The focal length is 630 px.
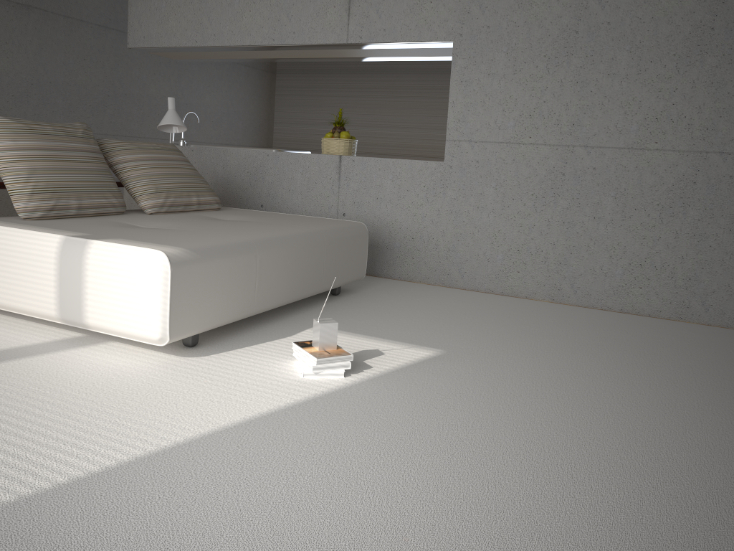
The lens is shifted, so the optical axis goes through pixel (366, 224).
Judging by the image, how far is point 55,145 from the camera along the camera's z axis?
3.89m

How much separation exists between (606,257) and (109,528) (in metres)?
3.90

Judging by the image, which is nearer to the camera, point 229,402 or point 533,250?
point 229,402

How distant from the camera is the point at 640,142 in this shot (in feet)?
14.8

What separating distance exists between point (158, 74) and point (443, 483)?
23.9 ft

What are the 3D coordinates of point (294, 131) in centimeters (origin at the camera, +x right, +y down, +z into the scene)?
(-118, -153, 1040)

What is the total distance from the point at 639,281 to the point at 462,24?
2.36 metres

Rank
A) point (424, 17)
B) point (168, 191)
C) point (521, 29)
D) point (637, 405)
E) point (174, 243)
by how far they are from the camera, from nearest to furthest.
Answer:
point (637, 405)
point (174, 243)
point (168, 191)
point (521, 29)
point (424, 17)

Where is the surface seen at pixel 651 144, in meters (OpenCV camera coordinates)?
(2.01, -0.56, 4.47)

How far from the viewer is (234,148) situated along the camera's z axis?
5.97 metres

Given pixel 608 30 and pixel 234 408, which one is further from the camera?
pixel 608 30

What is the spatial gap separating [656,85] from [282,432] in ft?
11.9

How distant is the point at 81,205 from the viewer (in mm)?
3884

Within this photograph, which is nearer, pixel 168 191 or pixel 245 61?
pixel 168 191

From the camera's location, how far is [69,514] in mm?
1681

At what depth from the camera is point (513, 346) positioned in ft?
11.7

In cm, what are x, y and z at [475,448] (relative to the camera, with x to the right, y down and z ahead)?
(38, 79, 223)

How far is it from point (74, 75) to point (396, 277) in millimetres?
4341

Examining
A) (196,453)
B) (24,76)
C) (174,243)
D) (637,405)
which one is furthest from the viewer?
(24,76)

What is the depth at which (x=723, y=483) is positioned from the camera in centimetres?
209

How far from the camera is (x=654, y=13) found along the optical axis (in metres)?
4.41

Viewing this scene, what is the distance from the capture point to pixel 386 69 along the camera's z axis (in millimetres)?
9654

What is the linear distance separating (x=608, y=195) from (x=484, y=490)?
3.18m
